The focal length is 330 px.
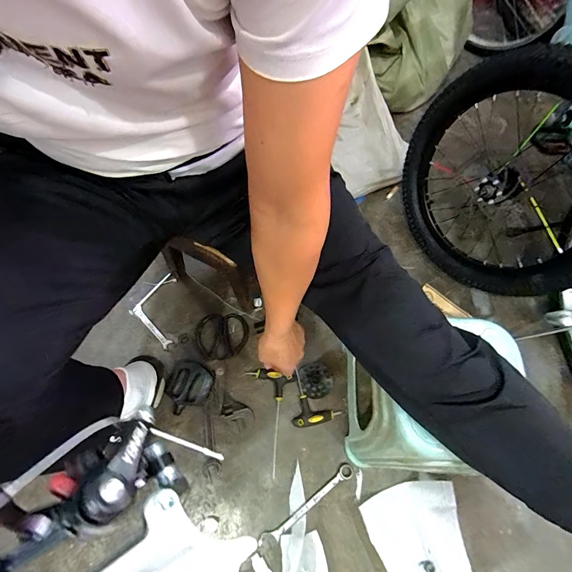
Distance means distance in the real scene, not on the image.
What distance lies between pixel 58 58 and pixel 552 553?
978 mm

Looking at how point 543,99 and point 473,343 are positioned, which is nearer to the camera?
point 473,343

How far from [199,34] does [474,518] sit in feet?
2.729

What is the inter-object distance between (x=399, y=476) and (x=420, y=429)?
242mm

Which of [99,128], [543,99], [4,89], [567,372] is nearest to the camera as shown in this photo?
[4,89]

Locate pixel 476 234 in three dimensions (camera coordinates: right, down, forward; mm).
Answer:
(491, -133, 855)

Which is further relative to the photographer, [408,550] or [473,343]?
[408,550]

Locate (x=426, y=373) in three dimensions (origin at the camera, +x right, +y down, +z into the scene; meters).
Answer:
(0.184, 0.114, 0.435)

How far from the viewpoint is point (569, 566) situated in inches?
23.81

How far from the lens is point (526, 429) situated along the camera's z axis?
404 millimetres

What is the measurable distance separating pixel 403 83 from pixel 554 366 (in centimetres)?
83.4

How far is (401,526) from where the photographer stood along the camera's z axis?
0.614m

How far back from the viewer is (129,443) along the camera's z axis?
0.481 ft

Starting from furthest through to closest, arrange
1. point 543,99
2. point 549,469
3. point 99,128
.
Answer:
point 543,99 → point 549,469 → point 99,128

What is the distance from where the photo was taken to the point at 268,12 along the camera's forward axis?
0.592 ft

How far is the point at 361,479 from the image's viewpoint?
645 mm

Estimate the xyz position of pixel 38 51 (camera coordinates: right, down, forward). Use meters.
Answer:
(-0.137, -0.129, 0.183)

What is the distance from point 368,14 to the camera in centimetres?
19.9

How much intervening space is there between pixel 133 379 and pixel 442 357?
50.6cm

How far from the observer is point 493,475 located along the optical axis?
17.12 inches

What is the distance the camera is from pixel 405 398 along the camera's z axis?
0.464m

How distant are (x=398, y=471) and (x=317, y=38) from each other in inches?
28.11

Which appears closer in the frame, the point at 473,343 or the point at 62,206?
the point at 62,206
